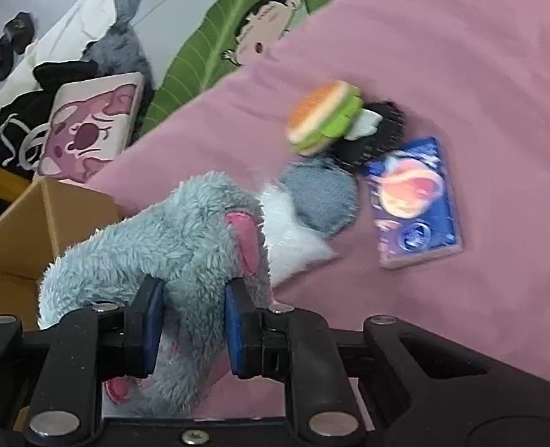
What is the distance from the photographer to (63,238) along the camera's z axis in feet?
1.065

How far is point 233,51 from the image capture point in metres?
1.033

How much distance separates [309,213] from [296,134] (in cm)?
5.4

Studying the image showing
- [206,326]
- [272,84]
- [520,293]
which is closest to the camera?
[206,326]

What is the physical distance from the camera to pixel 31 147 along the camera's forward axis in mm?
1174

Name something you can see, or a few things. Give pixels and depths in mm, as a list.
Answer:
- blue packet (414, 202): 280 mm

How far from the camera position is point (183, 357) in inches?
5.43

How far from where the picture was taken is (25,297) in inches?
16.89

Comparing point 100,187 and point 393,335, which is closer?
point 393,335

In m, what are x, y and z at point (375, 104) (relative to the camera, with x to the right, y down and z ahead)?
(0.072, -0.081, 0.319)

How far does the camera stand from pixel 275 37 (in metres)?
0.981

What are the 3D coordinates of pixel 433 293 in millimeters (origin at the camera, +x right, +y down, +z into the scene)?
(98, 43, 277)

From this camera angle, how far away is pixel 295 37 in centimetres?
37.9

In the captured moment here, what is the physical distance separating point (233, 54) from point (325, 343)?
1.029 m

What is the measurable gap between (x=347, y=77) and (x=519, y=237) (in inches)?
6.77

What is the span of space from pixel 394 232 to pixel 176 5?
3.722ft

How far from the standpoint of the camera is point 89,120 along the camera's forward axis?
1073 mm

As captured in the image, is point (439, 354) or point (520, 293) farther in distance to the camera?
point (520, 293)
